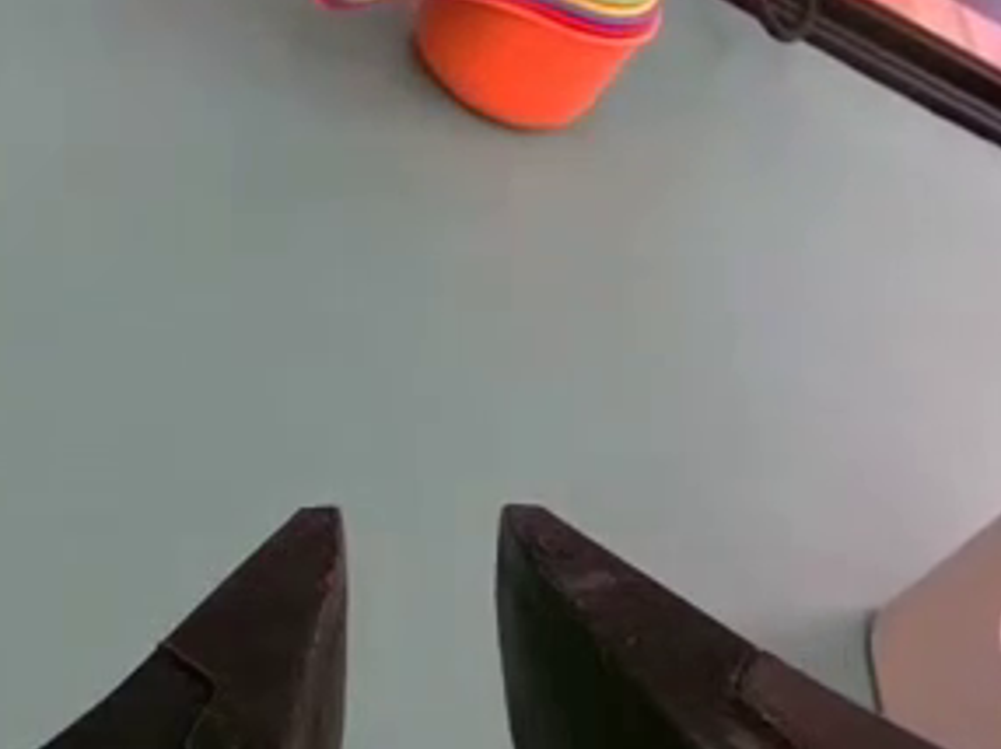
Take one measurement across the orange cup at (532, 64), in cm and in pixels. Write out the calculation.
Real span ≈ 7.1 cm
Edge pixels: (421, 52), (612, 74)
Span in the image = √((612 − 421)² + (74 − 52)²) = 192 px
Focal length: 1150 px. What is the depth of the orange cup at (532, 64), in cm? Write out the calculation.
Distance from the camera = focal length × real span / span in the image = 1150 × 7.1 / 192 = 42.5 cm
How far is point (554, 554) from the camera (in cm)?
9.3
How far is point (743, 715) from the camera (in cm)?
6.7
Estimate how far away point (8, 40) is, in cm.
36.5
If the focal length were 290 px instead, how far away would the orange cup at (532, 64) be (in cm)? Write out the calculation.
Distance from the camera = focal length × real span / span in the image = 290 × 7.1 / 192 = 10.7 cm
